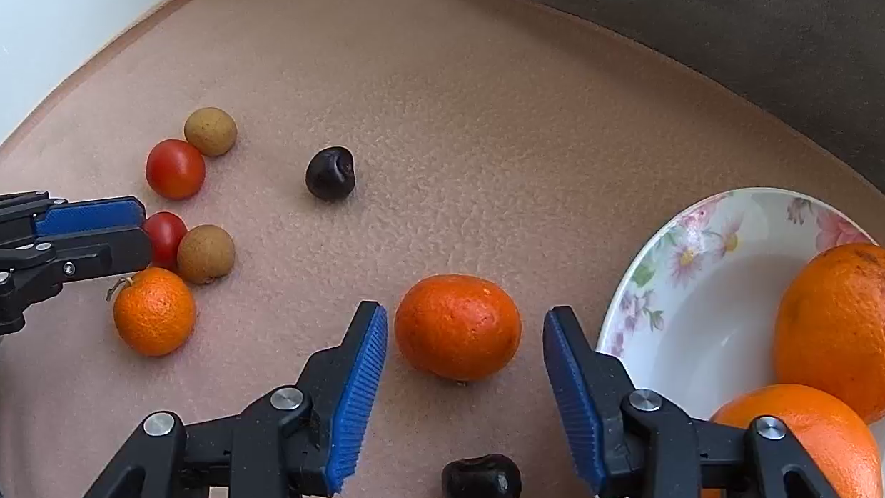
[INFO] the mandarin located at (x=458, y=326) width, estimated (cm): 4.1
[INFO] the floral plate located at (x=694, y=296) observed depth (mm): 148
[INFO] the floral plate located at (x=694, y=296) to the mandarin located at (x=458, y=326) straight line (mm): 91
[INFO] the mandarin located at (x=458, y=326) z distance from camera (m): 0.130
